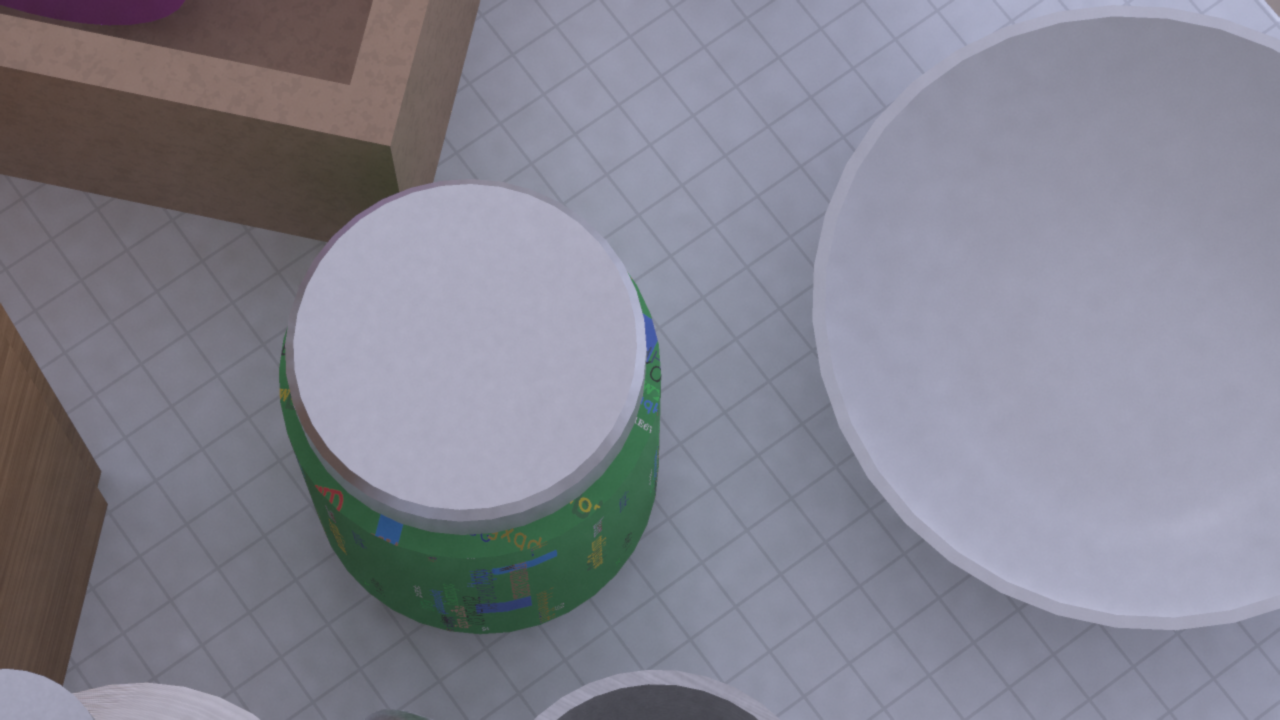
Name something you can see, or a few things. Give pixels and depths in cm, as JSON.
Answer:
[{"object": "jar", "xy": [474, 404], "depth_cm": 64.2}]

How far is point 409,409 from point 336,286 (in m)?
0.03

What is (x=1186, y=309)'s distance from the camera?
74.9 cm

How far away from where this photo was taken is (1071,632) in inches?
28.63

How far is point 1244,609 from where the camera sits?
68.7 cm

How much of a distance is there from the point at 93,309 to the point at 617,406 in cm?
17.3

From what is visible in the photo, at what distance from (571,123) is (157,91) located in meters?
0.12

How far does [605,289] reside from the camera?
0.65 meters

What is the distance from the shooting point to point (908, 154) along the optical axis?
0.74 m

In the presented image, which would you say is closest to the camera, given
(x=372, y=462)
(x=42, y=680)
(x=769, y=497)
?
(x=42, y=680)

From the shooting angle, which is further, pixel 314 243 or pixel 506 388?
pixel 314 243

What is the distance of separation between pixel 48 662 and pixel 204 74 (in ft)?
0.47

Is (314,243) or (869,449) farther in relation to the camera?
(314,243)

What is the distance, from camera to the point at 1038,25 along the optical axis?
2.403ft

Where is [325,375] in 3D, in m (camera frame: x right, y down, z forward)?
(-0.067, 0.003, 0.644)

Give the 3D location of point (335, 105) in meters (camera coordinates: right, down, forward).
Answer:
(-0.070, -0.058, 0.689)

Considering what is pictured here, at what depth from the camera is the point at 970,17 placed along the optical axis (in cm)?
77.8

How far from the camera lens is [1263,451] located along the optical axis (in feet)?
2.42
